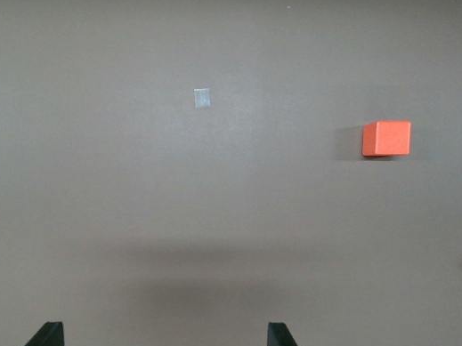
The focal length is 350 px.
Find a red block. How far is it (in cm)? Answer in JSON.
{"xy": [386, 137], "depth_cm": 51.4}
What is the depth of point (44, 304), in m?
0.621
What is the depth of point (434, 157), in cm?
55.2
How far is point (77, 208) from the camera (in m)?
0.601
